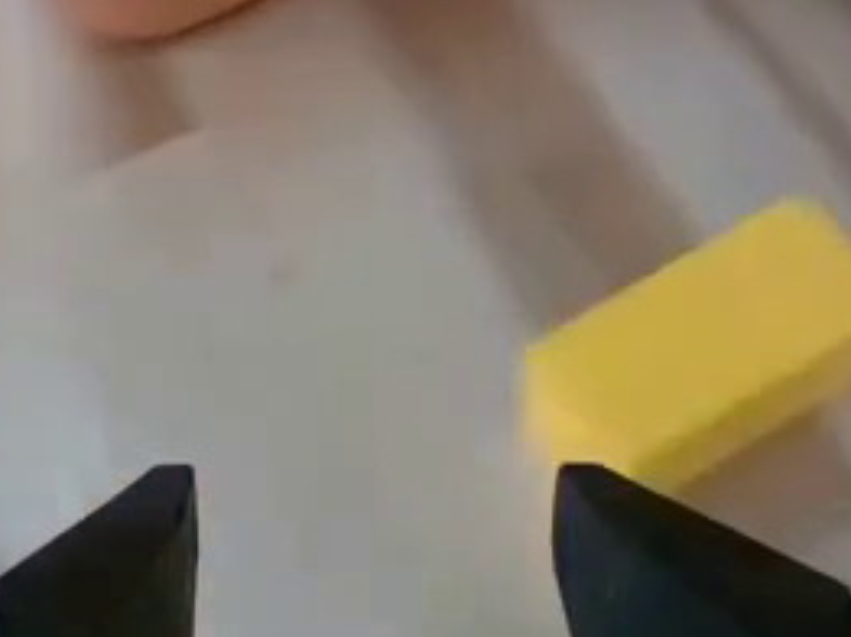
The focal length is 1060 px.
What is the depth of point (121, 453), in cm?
22.5
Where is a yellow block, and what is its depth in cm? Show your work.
Pixel: (755, 326)
Opposite edges: (663, 271), (761, 433)
Size in the image = sqrt((761 - 663)^2 + (433 - 271)^2) = 189 px
Real size ≈ 3.3 cm
Depth = focal length * real size / size in the image = 1060 * 3.3 / 189 = 18.5 cm
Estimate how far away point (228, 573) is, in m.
0.208
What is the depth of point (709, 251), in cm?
19.1
